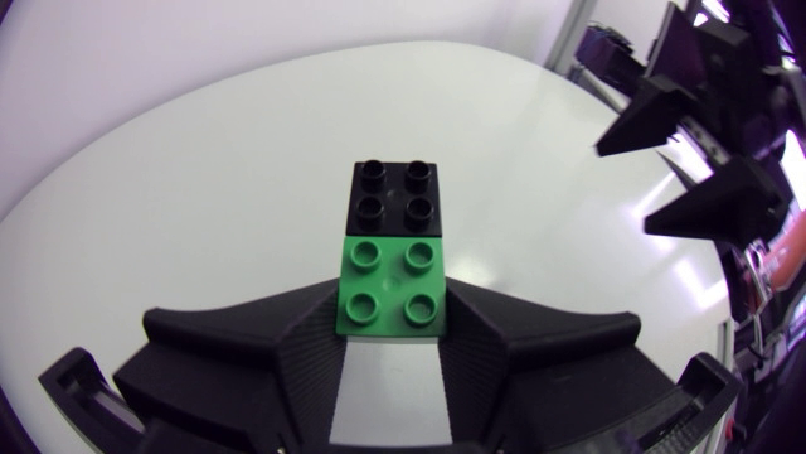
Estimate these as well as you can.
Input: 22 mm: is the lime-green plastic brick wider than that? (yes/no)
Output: yes
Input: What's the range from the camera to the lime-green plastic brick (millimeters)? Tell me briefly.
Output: 88 mm, roughly.
